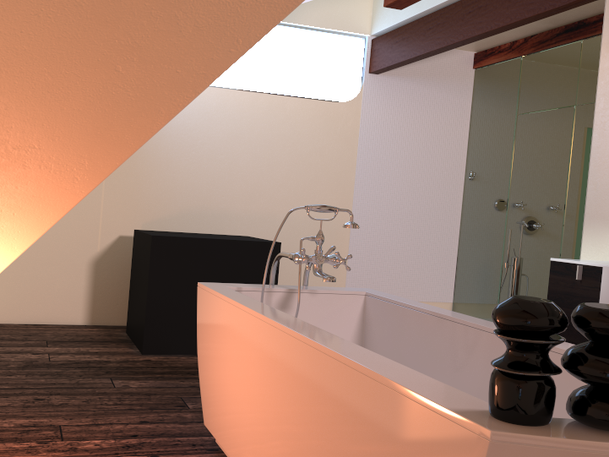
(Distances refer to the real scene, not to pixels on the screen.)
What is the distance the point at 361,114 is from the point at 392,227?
3.32 ft

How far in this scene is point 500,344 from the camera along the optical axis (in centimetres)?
233

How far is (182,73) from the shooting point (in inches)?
64.8

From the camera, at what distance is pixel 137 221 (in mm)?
5761

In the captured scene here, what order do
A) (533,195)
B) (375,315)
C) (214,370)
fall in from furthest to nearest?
(533,195), (375,315), (214,370)

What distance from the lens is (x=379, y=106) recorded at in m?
6.45

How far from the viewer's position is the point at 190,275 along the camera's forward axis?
4.80 meters

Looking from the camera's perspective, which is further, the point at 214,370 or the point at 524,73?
the point at 524,73

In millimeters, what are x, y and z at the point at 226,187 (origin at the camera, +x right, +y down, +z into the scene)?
(-626, -326, 6002)

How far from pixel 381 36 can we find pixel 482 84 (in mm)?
1056

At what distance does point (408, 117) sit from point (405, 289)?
1499mm

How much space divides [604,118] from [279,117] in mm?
2940

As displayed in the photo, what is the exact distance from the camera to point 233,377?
2.57 metres

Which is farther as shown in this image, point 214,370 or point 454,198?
point 454,198

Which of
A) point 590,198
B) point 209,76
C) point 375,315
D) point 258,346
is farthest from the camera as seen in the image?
point 590,198

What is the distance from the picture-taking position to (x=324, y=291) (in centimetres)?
319

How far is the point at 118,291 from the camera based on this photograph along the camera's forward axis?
5744 millimetres

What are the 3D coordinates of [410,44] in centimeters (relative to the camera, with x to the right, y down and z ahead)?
(81, -140, 575)

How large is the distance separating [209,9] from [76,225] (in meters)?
4.41

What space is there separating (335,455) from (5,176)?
1.10 m

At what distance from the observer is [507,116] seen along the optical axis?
626 cm

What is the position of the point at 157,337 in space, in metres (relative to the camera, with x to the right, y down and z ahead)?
(-0.94, 0.70, 4.76)

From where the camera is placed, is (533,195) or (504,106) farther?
(504,106)
